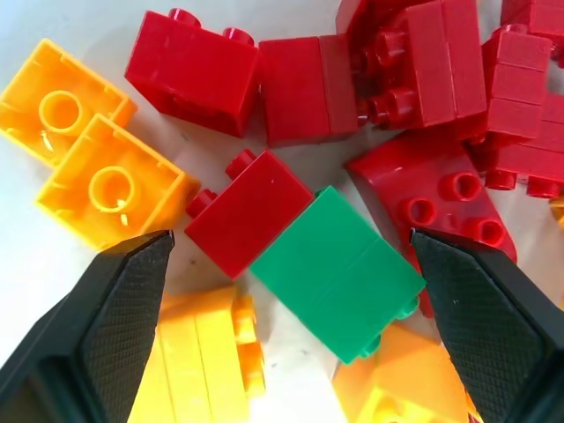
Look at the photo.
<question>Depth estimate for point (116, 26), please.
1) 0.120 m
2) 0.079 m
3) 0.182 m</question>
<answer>1) 0.120 m</answer>
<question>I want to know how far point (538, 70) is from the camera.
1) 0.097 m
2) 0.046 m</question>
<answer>1) 0.097 m</answer>
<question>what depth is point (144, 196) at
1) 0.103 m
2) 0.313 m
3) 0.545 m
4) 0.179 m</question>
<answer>1) 0.103 m</answer>
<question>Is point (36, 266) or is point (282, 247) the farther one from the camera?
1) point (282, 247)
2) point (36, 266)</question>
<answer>2) point (36, 266)</answer>
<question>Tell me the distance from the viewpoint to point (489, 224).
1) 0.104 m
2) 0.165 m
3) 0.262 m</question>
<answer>1) 0.104 m</answer>
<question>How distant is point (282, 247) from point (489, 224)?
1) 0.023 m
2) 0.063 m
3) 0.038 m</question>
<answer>2) 0.063 m</answer>
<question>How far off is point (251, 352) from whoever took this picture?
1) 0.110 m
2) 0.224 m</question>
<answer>1) 0.110 m</answer>
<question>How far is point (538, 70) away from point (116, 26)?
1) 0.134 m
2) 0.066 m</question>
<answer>1) 0.134 m</answer>
